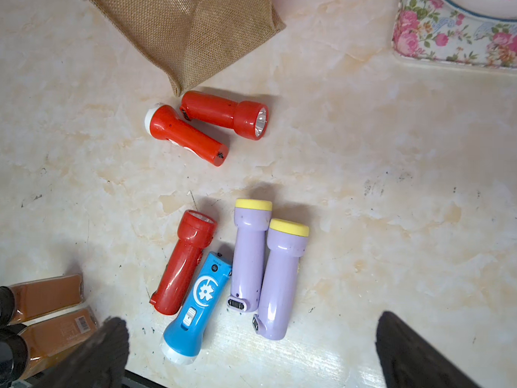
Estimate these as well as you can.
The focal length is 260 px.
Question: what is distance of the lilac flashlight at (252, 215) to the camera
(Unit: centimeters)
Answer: 29.4 cm

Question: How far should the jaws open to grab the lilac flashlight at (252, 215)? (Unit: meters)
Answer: 0.035 m

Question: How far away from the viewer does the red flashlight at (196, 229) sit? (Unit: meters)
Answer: 0.310 m

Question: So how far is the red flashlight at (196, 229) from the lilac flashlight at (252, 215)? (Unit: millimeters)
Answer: 71 mm

